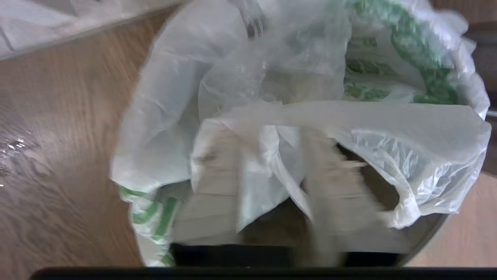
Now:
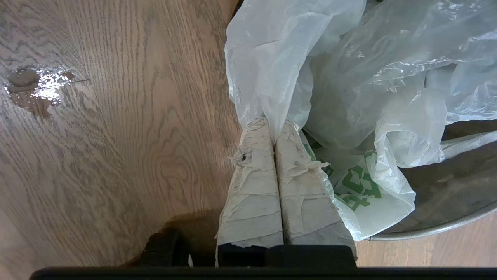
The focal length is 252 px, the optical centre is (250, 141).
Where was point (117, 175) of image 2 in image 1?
[80, 237]
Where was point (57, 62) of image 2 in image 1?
[3, 132]
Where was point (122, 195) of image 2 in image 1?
[89, 256]
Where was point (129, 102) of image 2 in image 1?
[83, 160]
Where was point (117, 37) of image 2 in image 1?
[62, 101]
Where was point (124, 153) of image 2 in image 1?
[85, 212]
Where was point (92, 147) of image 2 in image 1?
[50, 212]
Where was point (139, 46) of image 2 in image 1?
[85, 106]
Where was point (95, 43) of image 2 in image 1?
[40, 109]
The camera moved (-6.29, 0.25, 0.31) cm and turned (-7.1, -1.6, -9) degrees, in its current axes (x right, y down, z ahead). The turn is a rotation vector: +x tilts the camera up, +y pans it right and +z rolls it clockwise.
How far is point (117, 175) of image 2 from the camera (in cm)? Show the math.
In image 1: (80, 237)
Lens distortion: small
Without the rotation = (80, 237) rotated by (7.1, 1.6, 9) degrees = (85, 176)
Shift in x = 85 − 117 = -32 px
Pixels from centre = 85 − 250 = -165 px
Depth = (focal length × move right − pixels from centre × move ahead) / shift = (252 × (-6.29) − (-165) × 0.31) / (-32) = (-1585.08 − (-51.15)) / (-32) = -1533.93 / (-32) = 47.9 cm
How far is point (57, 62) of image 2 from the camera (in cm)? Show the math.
In image 1: (3, 132)
Lens distortion: small
Without the rotation = (3, 132) rotated by (7.1, 1.6, 9) degrees = (18, 63)
Shift in x = 18 − 57 = -39 px
Pixels from centre = 18 − 250 = -232 px
Depth = (focal length × move right − pixels from centre × move ahead) / shift = (252 × (-6.29) − (-232) × 0.31) / (-39) = (-1585.08 − (-71.92)) / (-39) = -1513.16 / (-39) = 38.8 cm
